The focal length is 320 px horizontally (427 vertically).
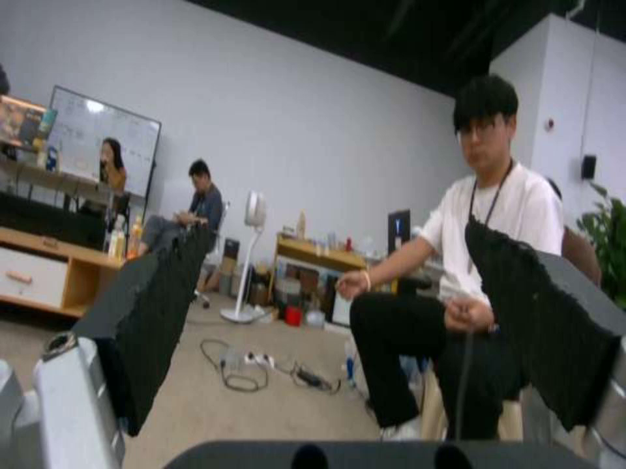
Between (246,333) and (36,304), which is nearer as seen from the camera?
(36,304)

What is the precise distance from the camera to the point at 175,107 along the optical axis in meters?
4.33

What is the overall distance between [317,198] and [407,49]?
7.443ft

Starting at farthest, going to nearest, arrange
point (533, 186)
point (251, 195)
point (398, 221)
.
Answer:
point (251, 195)
point (398, 221)
point (533, 186)

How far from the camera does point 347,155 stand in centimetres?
469.7

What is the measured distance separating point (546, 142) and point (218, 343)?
3.41 meters

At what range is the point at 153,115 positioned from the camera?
4271 millimetres

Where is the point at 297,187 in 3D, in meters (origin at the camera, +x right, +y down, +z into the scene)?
(-0.282, -0.456, 4.550)

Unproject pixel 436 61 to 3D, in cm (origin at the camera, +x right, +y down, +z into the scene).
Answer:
(189.3, -198.8, 498.8)

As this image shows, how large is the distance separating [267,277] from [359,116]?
7.676 feet

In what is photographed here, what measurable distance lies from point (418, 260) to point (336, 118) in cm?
368.5

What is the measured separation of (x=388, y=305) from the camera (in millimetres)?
1153

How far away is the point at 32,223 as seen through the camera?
5.962ft

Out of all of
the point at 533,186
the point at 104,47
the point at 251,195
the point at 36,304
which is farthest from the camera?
the point at 104,47

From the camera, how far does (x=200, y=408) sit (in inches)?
56.51

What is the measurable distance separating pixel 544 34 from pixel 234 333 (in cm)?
381.6

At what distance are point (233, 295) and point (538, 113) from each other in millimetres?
3657

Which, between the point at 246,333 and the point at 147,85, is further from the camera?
the point at 147,85

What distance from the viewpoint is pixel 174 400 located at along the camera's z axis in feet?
4.75

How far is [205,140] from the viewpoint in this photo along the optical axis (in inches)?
172.28

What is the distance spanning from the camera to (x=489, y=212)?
1060 mm

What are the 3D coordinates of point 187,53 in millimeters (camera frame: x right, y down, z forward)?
(-1806, -1836, 4380)

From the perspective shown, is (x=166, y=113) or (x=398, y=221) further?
(x=166, y=113)
